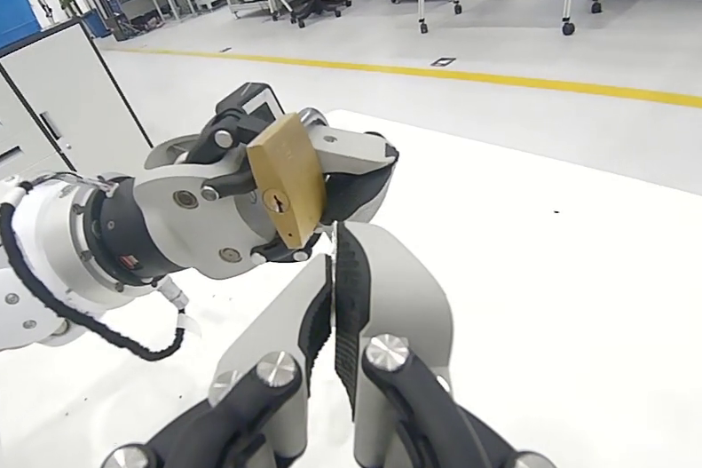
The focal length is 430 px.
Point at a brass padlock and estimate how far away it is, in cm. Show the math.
Position in the image: (287, 193)
Endpoints: (268, 127), (313, 233)
Size in the image = sqrt((313 - 268)^2 + (233 - 127)^2) = 115 px
Actual size: about 5.2 cm
Distance = focal length * actual size / size in the image = 430 * 5.2 / 115 = 19.4 cm
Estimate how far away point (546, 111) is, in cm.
177.1
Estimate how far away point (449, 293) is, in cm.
36.2
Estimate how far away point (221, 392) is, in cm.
8.4
